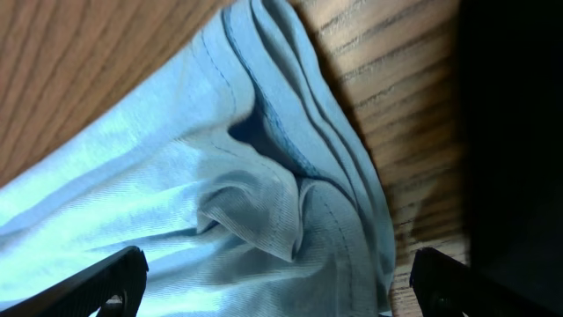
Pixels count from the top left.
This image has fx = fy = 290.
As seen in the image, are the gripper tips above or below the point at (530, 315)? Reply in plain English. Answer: The gripper tips appear above the point at (530, 315) in the image.
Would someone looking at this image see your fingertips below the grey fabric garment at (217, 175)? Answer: Yes.
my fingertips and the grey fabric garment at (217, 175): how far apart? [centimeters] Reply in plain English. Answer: The distance separating the grey fabric garment at (217, 175) from the fingertips is 4.4 cm.
